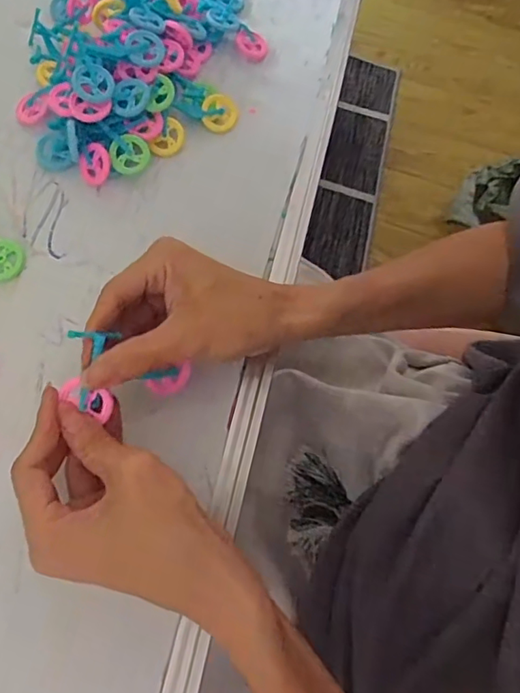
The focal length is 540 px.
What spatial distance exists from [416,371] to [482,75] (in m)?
0.961

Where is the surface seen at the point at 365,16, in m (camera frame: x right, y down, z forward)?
(0.236, -0.759, 1.174)

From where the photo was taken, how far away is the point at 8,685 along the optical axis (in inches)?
11.03

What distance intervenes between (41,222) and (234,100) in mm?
187

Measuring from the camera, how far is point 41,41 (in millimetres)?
386

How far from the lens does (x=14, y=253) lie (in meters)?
0.340

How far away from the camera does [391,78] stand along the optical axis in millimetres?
1135

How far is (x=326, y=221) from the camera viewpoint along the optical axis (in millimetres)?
1038

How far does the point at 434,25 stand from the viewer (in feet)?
3.952

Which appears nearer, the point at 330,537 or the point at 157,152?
the point at 157,152

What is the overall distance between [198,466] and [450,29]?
48.67 inches

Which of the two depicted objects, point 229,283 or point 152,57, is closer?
point 229,283

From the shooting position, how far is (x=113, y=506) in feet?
0.809

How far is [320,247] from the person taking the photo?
40.62 inches

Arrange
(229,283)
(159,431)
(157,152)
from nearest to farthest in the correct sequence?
1. (229,283)
2. (157,152)
3. (159,431)

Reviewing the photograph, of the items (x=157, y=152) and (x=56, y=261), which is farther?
(x=157, y=152)

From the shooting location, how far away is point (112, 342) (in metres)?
0.285

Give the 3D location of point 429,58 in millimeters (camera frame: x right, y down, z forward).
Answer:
(363, -640, 1168)

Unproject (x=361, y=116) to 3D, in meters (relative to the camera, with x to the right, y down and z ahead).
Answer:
(0.200, -0.477, 1.086)

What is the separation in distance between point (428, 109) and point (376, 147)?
16.0 cm

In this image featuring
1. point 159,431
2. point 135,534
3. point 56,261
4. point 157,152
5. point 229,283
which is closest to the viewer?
point 135,534

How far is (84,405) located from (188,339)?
0.065m

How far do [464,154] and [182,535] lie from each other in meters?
1.067
